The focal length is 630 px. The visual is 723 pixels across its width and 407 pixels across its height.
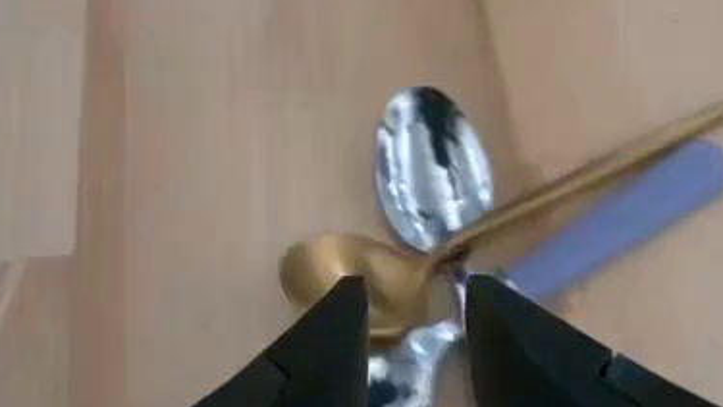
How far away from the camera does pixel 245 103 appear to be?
0.669ft

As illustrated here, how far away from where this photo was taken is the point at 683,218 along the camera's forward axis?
19.3 centimetres

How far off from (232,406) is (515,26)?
7.38 inches

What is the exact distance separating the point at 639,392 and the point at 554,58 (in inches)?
6.56

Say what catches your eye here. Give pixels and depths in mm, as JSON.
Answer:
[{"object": "gold spoon", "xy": [527, 197], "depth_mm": 192}, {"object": "lilac handle", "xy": [623, 232], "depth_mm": 188}]

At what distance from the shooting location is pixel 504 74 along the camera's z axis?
0.689 feet

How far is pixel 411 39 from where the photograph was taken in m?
0.214

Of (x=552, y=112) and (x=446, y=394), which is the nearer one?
(x=446, y=394)

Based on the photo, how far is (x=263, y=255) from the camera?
0.609 ft

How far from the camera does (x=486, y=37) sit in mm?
215

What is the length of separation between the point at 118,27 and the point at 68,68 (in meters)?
0.022

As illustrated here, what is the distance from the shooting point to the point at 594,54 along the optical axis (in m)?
0.213

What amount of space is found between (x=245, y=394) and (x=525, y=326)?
0.128 feet

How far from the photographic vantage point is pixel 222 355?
175 mm

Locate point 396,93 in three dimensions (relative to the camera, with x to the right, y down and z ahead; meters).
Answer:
(0.012, -0.036, 0.206)

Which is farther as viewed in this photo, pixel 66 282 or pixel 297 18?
pixel 297 18

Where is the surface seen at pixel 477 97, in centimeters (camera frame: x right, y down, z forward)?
(3.8, -3.5, 20.6)

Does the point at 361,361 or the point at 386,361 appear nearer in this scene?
the point at 361,361
